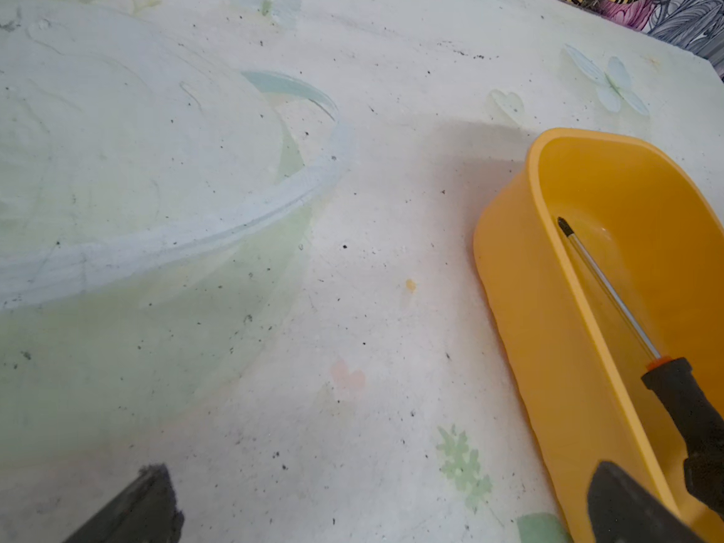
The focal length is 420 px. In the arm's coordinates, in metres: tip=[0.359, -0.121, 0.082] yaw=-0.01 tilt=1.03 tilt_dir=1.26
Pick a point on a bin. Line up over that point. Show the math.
Bin: at (513, 278)
Where the gripper would land: (298, 492)
Gap right in the image ≈ 0.090 m
Gap up in the image ≈ 0.087 m
Image right, in the arm's axes = (cos(yaw), sin(yaw)) = (cos(-0.01), sin(-0.01)) = (1.000, -0.010)
Image up, in the arm's axes = (-sin(yaw), cos(yaw)) = (0.010, 1.000)
Move = gap right × image right + gap up × image up = 0.090 × (1.000, -0.010) + 0.087 × (0.010, 1.000) = (0.091, 0.086) m
Goal = tip + move = (0.359, -0.121) + (0.091, 0.086) = (0.450, -0.035) m
Distance to move = √(0.091² + 0.086²) = 0.125 m
Lined up already (within 0.02 m)? 0.125 ≥ 0.02, so no
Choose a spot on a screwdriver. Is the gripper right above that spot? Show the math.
Screwdriver: at (682, 403)
Where the gripper would land: (298, 492)
Gap right in the image ≈ 0.191 m
Gap up in the image ≈ 0.038 m
Image right, in the arm's axes = (cos(yaw), sin(yaw)) = (cos(-0.01), sin(-0.01)) = (1.000, -0.010)
Image up, in the arm's axes = (-sin(yaw), cos(yaw)) = (0.010, 1.000)
Move = gap right × image right + gap up × image up = 0.191 × (1.000, -0.010) + 0.038 × (0.010, 1.000) = (0.191, 0.036) m
Goal = tip + move = (0.359, -0.121) + (0.191, 0.036) = (0.550, -0.085) m
Distance to move = √(0.191² + 0.036²) = 0.194 m
Lined up (within 0.02 m)? 0.194 ≥ 0.02, so no
